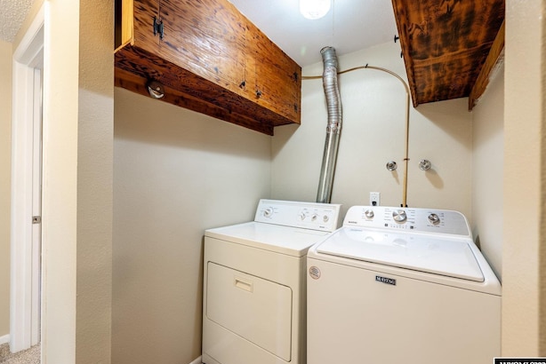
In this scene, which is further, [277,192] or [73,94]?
[277,192]

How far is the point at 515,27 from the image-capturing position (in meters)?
0.40

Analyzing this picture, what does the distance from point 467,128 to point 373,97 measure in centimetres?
67

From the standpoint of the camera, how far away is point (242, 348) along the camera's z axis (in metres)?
1.33

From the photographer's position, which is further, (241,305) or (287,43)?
(287,43)

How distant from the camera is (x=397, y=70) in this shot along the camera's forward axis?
5.48 ft

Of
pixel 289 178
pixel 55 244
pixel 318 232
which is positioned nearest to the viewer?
pixel 55 244

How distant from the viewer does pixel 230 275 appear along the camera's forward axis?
1.41 meters

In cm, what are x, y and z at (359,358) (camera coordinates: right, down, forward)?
(38, 78, 95)

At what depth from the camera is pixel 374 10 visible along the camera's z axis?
4.53 ft

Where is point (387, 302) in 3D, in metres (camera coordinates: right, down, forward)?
(0.48, 0.50, 0.89)

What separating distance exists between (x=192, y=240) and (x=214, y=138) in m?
0.79

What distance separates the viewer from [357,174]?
6.01ft

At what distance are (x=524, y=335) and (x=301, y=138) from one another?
1917 mm

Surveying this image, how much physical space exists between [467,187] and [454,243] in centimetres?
51

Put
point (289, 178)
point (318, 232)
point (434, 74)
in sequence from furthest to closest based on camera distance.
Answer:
1. point (289, 178)
2. point (318, 232)
3. point (434, 74)

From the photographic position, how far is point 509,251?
1.35ft

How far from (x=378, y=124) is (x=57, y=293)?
7.06ft

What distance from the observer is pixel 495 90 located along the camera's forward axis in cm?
96

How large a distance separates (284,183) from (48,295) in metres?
1.74

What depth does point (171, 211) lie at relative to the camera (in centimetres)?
142

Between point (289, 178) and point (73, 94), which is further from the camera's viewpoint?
point (289, 178)

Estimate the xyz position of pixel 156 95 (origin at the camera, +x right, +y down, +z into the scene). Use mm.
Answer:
(-693, -517, 1298)
